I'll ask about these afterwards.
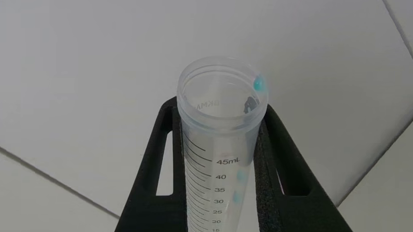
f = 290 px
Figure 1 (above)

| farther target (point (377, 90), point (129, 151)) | point (377, 90) |
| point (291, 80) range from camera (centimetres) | 35.7 |
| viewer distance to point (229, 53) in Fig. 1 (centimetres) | 31.7 |
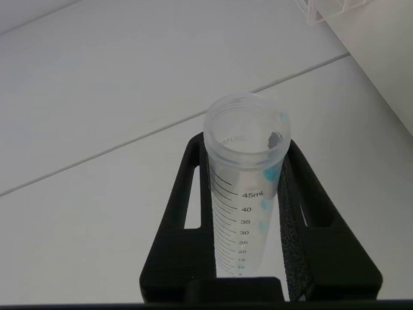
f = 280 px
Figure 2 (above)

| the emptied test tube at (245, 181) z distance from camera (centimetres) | 10.6 |
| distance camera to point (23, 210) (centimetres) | 44.1 |
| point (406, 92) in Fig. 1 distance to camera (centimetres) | 43.5 |
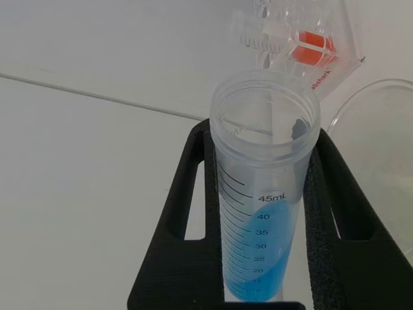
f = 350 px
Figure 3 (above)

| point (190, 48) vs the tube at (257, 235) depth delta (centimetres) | 40.1 |
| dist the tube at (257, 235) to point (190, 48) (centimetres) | 44.5 |
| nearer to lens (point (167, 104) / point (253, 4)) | point (167, 104) |
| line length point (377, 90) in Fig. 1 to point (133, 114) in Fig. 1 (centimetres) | 33.5 |
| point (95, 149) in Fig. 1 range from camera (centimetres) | 28.6 |
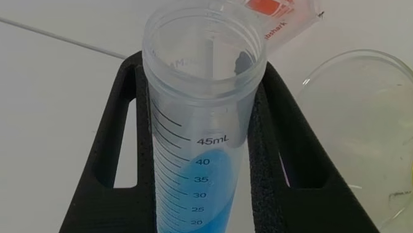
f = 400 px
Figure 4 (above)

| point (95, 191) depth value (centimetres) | 7.9 |
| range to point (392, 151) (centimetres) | 29.1 |
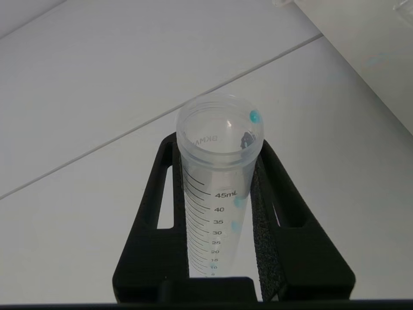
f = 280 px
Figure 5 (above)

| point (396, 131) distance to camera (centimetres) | 33.1 |
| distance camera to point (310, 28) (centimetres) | 41.8 |
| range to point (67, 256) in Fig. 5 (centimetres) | 38.0 |
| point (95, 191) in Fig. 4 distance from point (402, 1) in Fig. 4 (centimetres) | 29.9 |
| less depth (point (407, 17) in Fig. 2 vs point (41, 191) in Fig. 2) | point (407, 17) in Fig. 2 |
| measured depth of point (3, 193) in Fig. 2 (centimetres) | 46.2 |
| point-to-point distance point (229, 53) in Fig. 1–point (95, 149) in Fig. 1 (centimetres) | 17.4 |
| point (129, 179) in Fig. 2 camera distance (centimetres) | 41.4 |
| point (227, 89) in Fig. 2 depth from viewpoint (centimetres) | 43.0 |
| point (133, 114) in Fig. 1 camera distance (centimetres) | 29.2 |
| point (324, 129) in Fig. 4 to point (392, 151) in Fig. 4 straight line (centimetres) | 6.1 |
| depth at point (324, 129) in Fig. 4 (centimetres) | 34.2 |
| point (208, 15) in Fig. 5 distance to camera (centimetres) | 47.5 |
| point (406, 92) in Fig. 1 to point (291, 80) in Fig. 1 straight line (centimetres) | 20.5 |
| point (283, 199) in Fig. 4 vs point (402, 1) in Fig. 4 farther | point (402, 1) in Fig. 4 |
